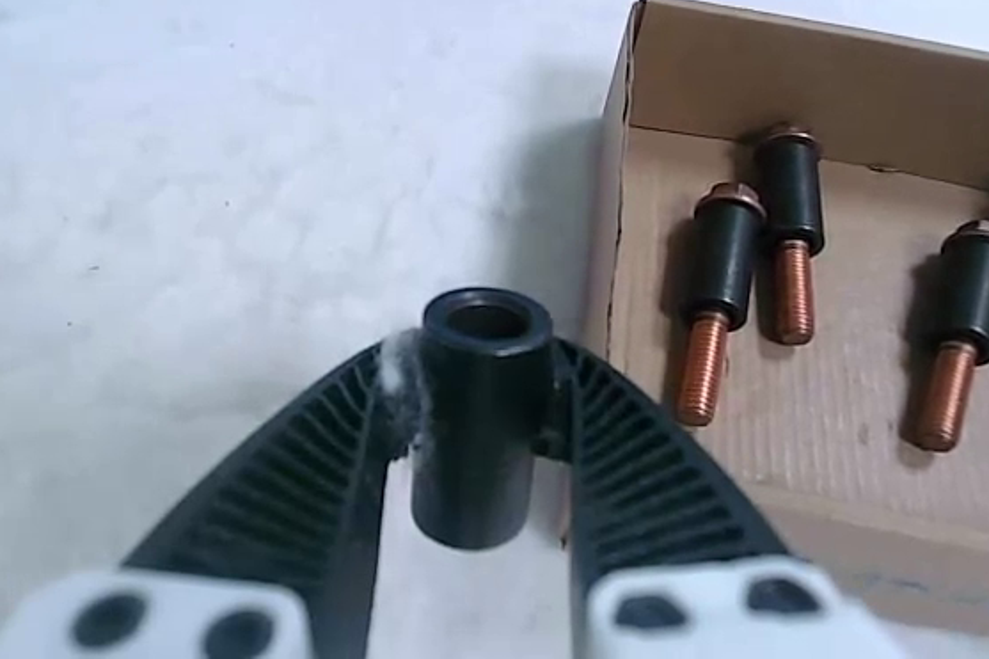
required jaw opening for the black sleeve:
0.8 in
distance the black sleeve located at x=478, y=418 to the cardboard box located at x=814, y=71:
6.7 in
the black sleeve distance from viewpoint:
4.7 in
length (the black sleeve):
1.6 in
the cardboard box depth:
9.4 in
